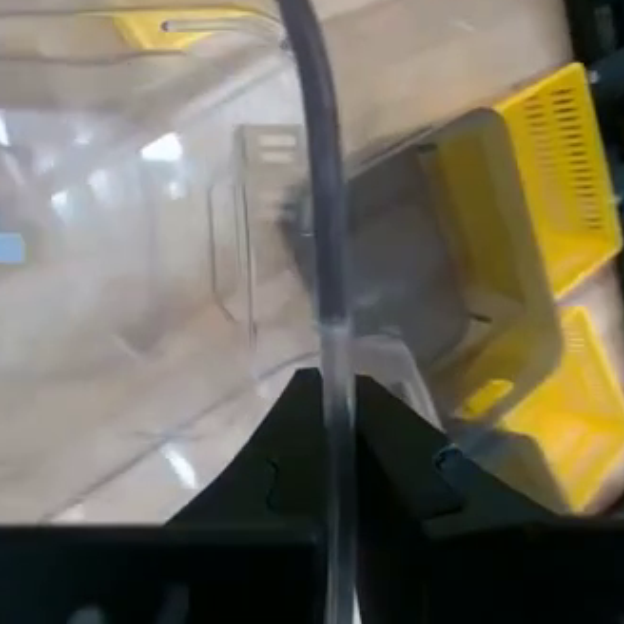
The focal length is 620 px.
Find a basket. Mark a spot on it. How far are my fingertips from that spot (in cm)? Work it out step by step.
Where the fingertips would meet: pixel (336, 392), depth ~ 10.9 cm
Basket: pixel (548, 113), depth ~ 46.9 cm
Forward = object depth - fingertip depth = 46.9 - 10.9 = 36.0 cm
Right of the fingertips ~ 19.8 cm
Down from the fingertips ~ -15.2 cm
Total distance = sqrt(forward**2 + right**2 + down**2) = sqrt(36.0**2 + 19.8**2 + (-15.2)**2) = 43.8 cm
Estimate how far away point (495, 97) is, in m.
0.490
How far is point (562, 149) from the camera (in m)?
0.481
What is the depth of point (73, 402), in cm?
35.4
